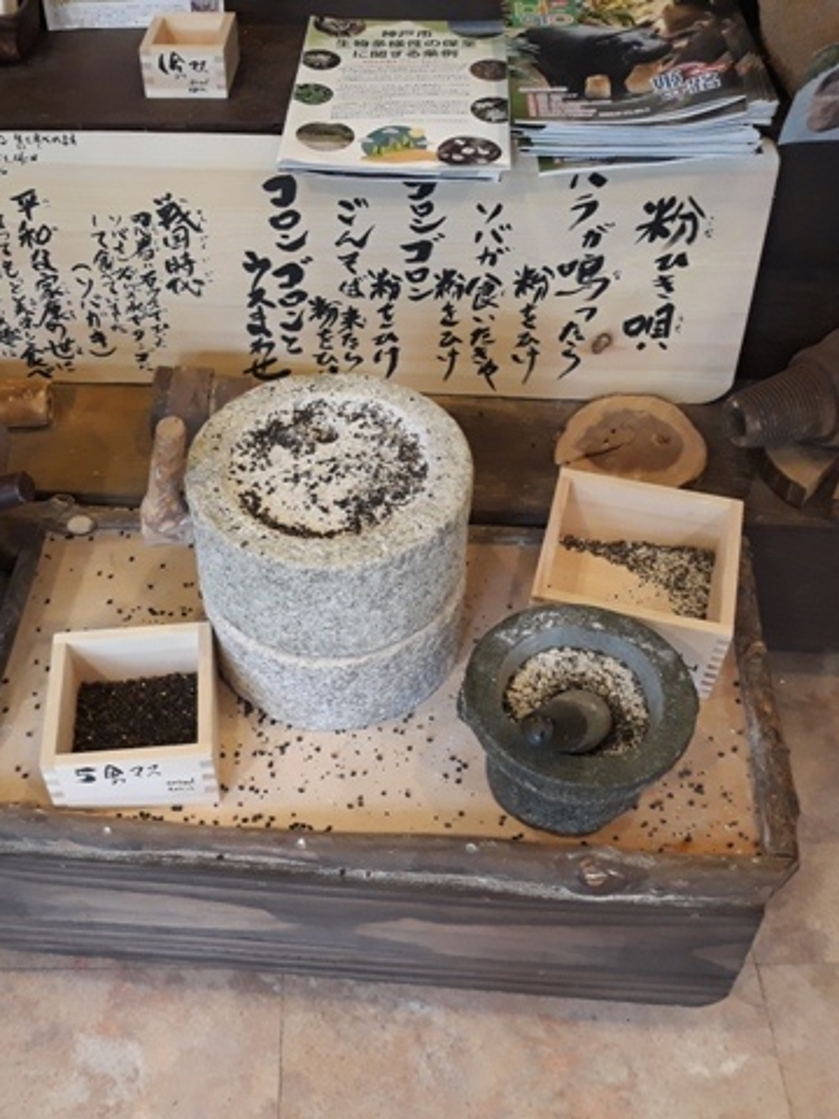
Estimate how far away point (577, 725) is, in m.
0.92
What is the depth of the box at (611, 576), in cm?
112.1
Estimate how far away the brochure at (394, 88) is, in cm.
115.3
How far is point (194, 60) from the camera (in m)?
1.18
